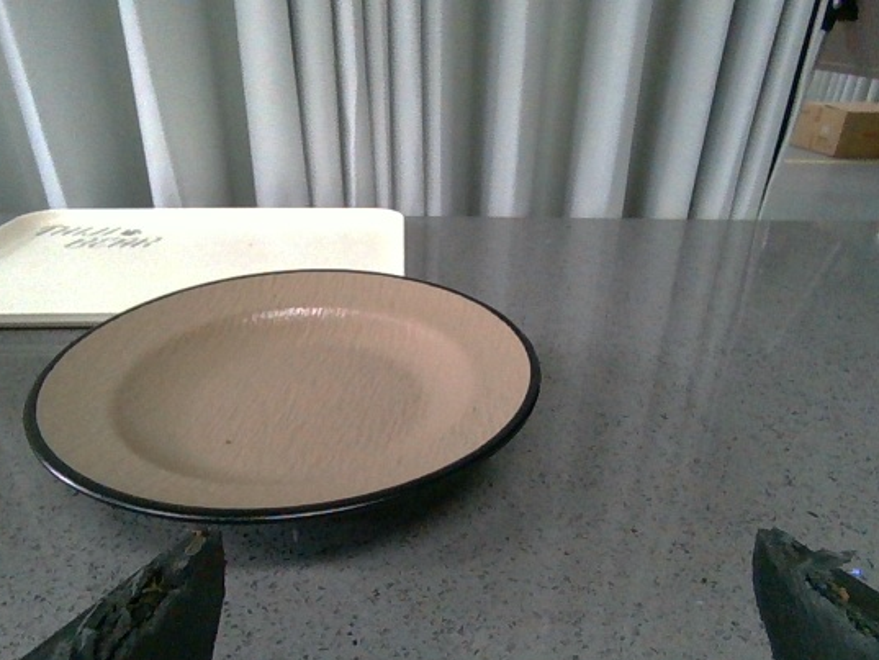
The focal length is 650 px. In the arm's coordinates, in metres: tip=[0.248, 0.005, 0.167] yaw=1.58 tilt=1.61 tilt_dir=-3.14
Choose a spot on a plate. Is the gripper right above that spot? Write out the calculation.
Plate: at (274, 397)
Where the gripper would land: below the picture
Gap right in the picture ≈ -0.085 m
Gap up in the picture ≈ 0.216 m
Picture right, in the arm's axes = (cos(yaw), sin(yaw)) = (cos(1.58), sin(1.58)) = (-0.009, 1.000)
Picture up, in the arm's axes = (-sin(yaw), cos(yaw)) = (-1.000, -0.009)
Move = gap right × picture right + gap up × picture up = -0.085 × (-0.009, 1.000) + 0.216 × (-1.000, -0.009) = (-0.215, -0.087) m
Target = tip + move = (0.248, 0.005) + (-0.215, -0.087) = (0.033, -0.082) m
Distance to move = √((-0.215)² + (-0.087)²) = 0.232 m
Lined up (within 0.02 m)? 0.232 ≥ 0.02, so no
